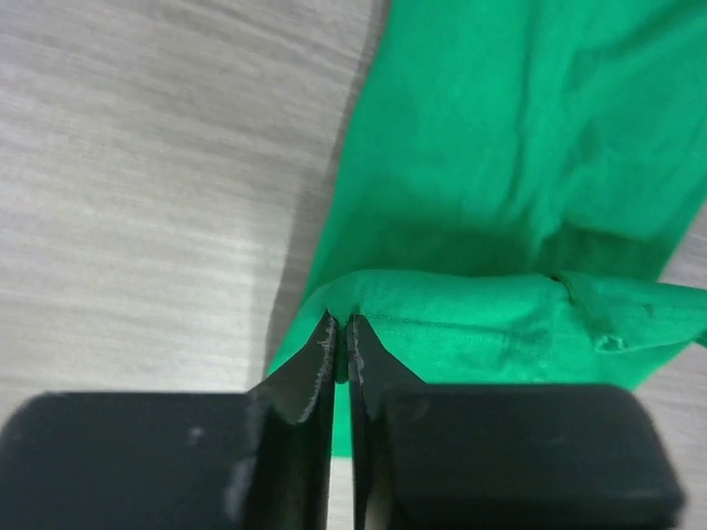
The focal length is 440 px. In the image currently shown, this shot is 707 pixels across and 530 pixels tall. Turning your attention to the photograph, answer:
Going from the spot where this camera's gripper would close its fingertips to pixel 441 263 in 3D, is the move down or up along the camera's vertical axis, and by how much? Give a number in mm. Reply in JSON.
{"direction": "up", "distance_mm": 20}

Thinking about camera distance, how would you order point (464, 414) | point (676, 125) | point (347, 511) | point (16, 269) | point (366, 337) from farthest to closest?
point (347, 511) → point (676, 125) → point (16, 269) → point (366, 337) → point (464, 414)

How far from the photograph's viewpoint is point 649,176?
22.5 cm

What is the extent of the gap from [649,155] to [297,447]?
243mm

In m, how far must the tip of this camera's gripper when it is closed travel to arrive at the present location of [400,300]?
0.039

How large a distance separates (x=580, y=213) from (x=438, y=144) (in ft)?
0.290

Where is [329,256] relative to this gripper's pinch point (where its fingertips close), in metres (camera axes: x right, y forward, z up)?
(-0.009, 0.063, 0.023)

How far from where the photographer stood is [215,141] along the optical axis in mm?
188

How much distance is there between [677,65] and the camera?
20.5 cm

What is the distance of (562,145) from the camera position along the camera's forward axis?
0.212 m

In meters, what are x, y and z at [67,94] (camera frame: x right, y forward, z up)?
(-0.114, 0.170, 0.069)

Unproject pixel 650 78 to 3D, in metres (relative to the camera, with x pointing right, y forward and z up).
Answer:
(0.142, 0.206, 0.090)

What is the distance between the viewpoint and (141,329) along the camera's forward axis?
218 millimetres

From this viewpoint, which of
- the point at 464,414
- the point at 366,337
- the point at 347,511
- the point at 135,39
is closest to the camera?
the point at 464,414

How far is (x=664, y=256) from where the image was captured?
24.9 cm

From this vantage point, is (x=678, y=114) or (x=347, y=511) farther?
(x=347, y=511)

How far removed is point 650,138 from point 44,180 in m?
0.284

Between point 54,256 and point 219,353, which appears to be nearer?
point 54,256

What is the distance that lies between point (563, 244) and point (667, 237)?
0.068 meters

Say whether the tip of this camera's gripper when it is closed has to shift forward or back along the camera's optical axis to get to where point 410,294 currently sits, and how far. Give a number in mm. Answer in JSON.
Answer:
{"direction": "forward", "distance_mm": 33}

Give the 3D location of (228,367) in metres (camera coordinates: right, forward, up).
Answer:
(-0.069, 0.237, -0.055)

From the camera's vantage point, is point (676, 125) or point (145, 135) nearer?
point (145, 135)

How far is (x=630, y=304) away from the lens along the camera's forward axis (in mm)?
201

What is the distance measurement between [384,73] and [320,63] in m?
0.028

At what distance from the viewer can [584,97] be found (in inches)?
8.02

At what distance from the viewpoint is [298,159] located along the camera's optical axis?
0.648 ft

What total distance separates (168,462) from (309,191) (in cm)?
18.1
